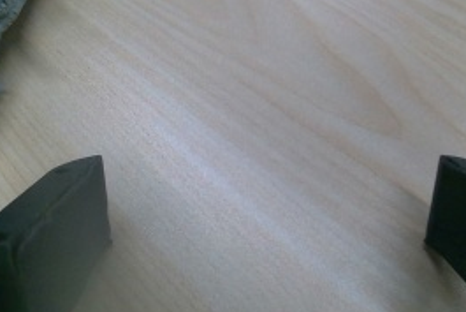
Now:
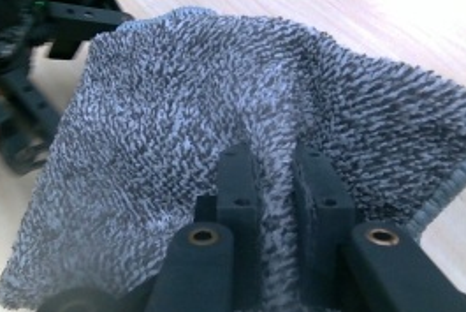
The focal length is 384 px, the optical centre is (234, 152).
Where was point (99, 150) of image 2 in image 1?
out of view
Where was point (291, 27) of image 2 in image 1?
out of view
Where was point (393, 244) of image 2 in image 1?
on the gripper
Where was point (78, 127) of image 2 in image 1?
out of view
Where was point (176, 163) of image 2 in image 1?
out of view
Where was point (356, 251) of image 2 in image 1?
on the gripper
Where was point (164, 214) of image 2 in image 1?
out of view
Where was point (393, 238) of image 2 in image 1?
on the gripper
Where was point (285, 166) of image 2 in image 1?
out of view
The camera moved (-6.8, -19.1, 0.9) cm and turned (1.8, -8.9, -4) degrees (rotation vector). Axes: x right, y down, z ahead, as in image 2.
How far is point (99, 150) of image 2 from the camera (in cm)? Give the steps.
In image 1: out of view, so can't triangulate
Depth ~ 12.2 cm
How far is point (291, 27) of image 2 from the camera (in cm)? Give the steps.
In image 1: out of view, so can't triangulate
Depth ~ 14.2 cm
